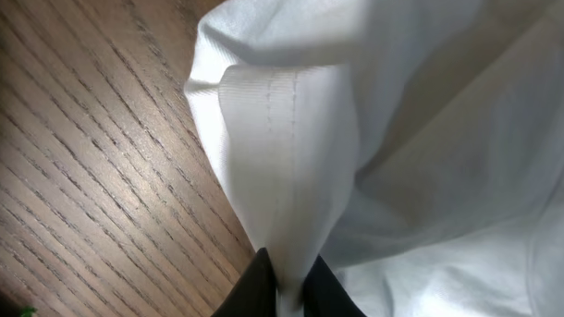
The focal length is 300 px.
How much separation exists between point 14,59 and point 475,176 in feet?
0.474

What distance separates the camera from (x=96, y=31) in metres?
0.083

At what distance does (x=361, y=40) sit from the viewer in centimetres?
8.4

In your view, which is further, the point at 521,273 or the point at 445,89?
the point at 521,273

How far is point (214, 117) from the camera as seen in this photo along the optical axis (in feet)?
0.296

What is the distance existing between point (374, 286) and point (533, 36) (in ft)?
0.323

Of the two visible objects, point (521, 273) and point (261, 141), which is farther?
point (521, 273)

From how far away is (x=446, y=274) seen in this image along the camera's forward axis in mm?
115

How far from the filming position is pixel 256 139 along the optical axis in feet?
0.303

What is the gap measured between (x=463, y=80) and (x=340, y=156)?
0.044 metres

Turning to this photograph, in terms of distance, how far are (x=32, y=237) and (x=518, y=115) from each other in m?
0.166

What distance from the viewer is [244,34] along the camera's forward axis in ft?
0.272

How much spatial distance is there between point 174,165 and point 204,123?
1.8 centimetres

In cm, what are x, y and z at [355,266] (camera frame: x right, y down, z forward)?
(2.7, 4.0, 11.1)

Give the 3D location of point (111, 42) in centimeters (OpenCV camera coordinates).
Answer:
(-4.8, -3.3, 8.4)

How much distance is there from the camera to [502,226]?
10.6cm

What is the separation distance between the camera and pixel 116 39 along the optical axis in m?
0.084

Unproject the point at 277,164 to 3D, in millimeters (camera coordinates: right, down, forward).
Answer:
(-1, 2, 95)

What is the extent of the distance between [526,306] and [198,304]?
0.131 meters

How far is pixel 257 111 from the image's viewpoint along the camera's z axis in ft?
0.292

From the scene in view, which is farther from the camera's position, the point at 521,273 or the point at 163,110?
the point at 521,273
